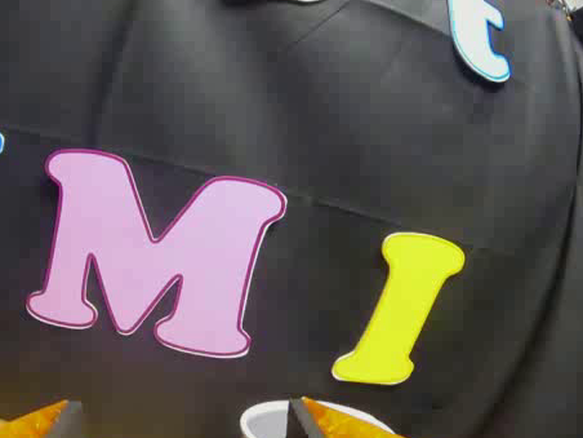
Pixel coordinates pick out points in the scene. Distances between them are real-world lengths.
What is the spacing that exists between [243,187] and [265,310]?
0.217 m

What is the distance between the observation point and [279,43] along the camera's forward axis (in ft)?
2.020

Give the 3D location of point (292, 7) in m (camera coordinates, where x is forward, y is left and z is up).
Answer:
(0.621, -0.023, 0.405)

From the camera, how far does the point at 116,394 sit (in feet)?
1.916

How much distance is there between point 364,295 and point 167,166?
390mm

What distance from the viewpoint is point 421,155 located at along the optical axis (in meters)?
0.679

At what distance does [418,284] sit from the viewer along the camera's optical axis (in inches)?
26.99

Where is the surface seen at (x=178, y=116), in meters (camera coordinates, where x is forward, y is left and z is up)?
(0.581, 0.163, 0.174)

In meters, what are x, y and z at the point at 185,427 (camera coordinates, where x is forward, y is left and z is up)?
(0.615, 0.163, -0.410)

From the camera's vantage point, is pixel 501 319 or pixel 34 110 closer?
pixel 34 110

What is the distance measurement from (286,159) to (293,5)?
12.12 inches

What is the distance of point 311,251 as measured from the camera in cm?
64.0

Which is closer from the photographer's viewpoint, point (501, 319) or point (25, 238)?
point (25, 238)

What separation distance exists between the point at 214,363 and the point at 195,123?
427 millimetres

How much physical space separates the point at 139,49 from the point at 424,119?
489 mm

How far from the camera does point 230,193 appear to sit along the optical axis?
0.601 metres

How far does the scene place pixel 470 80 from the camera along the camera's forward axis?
70.4 centimetres

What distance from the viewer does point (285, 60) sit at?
619 mm

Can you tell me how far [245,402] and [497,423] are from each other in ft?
1.916

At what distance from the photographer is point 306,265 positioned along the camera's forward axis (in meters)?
0.639
